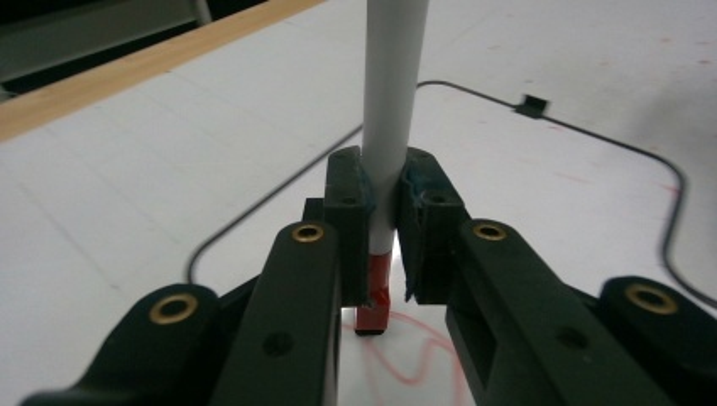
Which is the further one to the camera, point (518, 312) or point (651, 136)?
point (651, 136)

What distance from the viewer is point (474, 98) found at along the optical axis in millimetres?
240

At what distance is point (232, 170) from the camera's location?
202 millimetres

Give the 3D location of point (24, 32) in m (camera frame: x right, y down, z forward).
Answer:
(-1.055, -0.539, 1.154)

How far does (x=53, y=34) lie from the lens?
1.207 metres

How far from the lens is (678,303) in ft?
0.199

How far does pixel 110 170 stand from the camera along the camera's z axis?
0.204 metres

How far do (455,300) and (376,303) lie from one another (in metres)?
0.035

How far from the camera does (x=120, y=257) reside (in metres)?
0.163

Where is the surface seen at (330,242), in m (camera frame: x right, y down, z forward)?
(-0.006, 0.008, 0.074)

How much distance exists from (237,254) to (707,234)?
21.2 centimetres

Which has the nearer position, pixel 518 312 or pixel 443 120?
pixel 518 312

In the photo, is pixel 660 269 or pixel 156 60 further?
pixel 156 60

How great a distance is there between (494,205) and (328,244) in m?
0.125

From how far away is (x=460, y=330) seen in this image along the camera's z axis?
0.080 metres

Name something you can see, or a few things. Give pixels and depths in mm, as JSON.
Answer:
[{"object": "marker", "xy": [389, 102], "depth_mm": 87}, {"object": "red scribble", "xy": [423, 359], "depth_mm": 127}]

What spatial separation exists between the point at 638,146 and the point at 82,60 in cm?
164.8

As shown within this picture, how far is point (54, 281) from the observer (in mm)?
154
